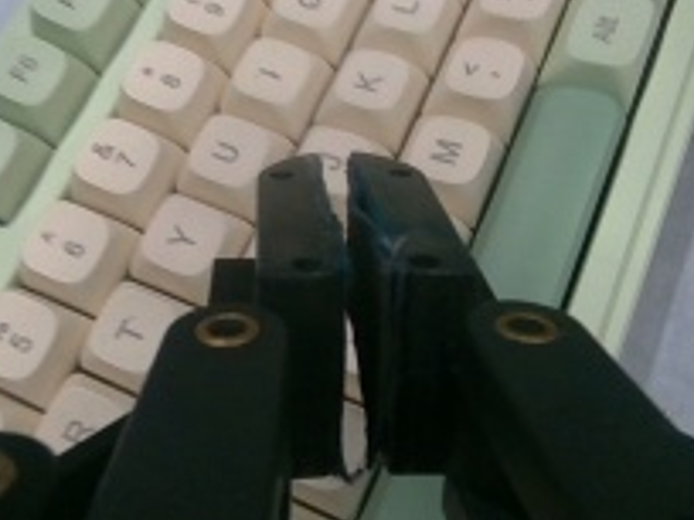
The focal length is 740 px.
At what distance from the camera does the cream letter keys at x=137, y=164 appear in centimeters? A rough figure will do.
Roughly 14 cm.
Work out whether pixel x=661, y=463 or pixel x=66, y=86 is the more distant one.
Looks like pixel x=66, y=86.
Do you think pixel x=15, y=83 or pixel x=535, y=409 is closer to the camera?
That's pixel x=535, y=409.
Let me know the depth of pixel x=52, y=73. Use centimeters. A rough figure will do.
Pixel x=52, y=73 sits about 14 cm away.
